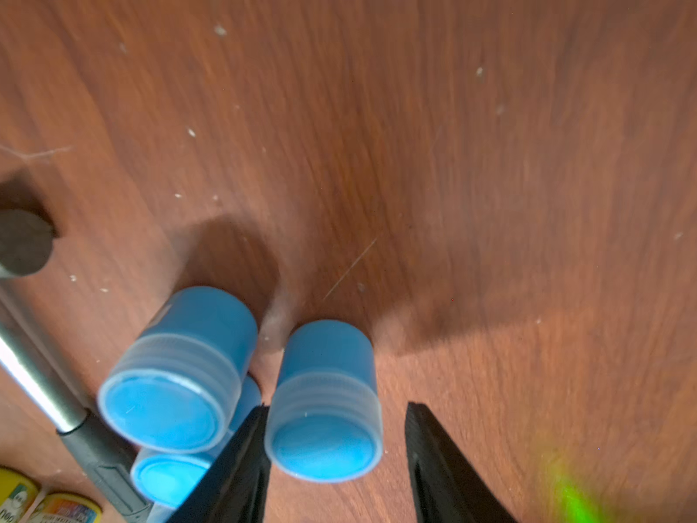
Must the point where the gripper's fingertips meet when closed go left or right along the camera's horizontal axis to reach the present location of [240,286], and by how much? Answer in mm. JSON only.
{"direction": "left", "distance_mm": 33}

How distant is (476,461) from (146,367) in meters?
0.15

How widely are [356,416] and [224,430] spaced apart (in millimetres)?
36

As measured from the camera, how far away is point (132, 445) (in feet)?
0.45

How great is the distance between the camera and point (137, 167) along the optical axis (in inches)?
3.00

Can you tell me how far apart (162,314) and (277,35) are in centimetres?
7.5

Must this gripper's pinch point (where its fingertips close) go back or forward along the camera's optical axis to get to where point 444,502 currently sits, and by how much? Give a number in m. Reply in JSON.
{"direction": "back", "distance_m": 0.032}

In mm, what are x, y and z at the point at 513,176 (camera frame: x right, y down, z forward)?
(42, -21, 76)

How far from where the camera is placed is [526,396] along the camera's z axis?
11.9cm

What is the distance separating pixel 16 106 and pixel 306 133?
7.1cm

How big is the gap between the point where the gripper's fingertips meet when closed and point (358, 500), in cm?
9.8

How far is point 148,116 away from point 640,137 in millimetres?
119

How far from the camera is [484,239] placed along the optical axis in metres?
0.09

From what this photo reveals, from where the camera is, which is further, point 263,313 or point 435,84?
point 263,313

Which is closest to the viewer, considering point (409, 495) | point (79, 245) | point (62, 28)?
point (62, 28)

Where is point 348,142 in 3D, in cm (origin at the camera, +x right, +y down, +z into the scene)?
(0.0, -2.8, 7.3)

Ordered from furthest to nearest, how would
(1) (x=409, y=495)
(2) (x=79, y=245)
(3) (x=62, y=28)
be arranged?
(1) (x=409, y=495)
(2) (x=79, y=245)
(3) (x=62, y=28)

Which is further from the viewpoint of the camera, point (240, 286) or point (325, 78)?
point (240, 286)

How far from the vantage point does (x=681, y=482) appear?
14.8 cm

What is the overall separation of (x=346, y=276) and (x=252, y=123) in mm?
47

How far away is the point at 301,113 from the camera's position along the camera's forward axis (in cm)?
7.0

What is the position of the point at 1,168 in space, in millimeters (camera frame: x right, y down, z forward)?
(-94, -23, 76)

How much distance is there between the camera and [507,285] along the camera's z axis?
0.305 ft

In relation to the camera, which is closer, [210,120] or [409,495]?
[210,120]

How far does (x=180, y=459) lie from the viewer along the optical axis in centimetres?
8.6

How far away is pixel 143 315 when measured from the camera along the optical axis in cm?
10.0

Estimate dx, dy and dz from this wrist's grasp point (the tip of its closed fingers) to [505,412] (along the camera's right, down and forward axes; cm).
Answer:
(6.7, 1.0, 2.9)
